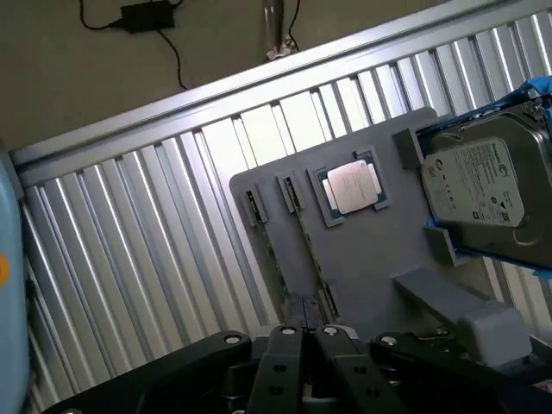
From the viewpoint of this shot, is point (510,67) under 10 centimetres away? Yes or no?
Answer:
no
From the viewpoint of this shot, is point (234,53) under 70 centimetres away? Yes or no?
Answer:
no
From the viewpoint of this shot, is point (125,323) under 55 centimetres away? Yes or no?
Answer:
yes
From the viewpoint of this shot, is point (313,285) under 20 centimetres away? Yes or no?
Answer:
no
